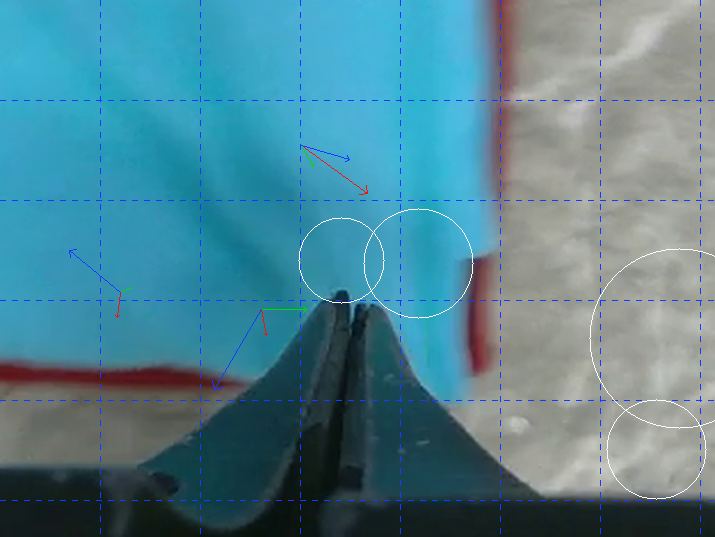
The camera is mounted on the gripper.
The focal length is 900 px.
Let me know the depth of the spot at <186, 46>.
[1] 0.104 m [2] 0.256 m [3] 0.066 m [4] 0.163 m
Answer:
[2]
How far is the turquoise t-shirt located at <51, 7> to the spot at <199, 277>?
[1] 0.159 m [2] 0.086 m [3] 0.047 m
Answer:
[2]
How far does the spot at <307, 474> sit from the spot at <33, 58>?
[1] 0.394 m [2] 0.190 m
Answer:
[2]
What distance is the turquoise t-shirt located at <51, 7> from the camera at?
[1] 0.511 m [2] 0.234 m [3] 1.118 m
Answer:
[2]
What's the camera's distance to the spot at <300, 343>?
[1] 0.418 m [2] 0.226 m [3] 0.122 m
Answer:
[3]
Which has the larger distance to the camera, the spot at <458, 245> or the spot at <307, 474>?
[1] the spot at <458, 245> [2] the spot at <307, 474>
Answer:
[1]
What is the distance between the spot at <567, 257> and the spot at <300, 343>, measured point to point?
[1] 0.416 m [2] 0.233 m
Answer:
[2]
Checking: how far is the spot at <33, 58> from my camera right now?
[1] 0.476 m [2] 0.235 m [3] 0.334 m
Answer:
[2]
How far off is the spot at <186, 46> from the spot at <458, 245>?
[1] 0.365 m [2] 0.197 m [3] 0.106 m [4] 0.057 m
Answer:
[3]
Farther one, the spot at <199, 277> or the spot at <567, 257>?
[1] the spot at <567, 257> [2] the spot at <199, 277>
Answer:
[1]
